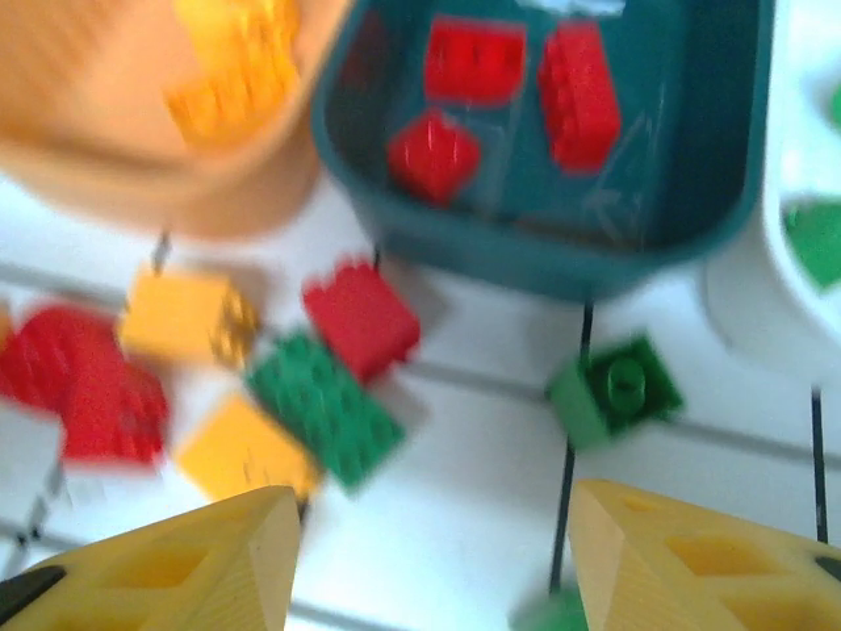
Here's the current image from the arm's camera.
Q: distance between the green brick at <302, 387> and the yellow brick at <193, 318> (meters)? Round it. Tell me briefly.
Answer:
Roughly 0.05m in a straight line.
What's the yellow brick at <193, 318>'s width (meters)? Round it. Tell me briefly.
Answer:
Somewhere near 0.03m.
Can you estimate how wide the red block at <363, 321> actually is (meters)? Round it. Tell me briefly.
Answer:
I'd estimate 0.04m.
